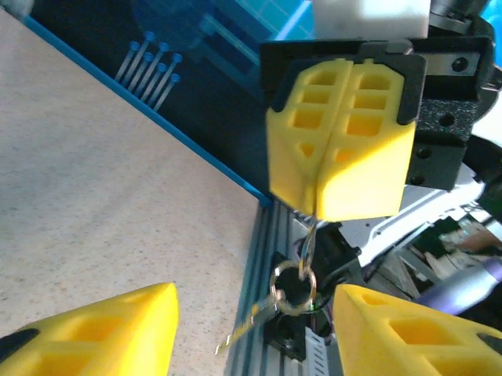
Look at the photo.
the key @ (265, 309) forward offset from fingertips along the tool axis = 26 cm
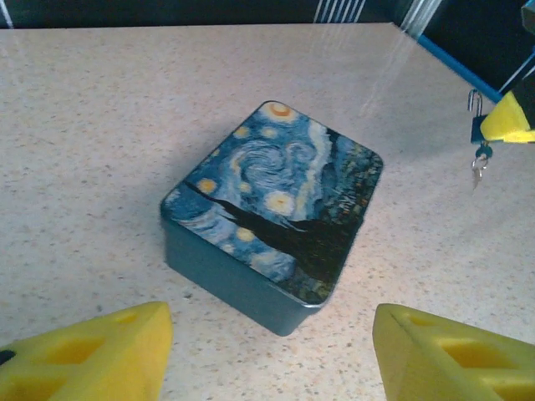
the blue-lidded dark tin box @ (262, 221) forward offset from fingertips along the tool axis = 13 cm
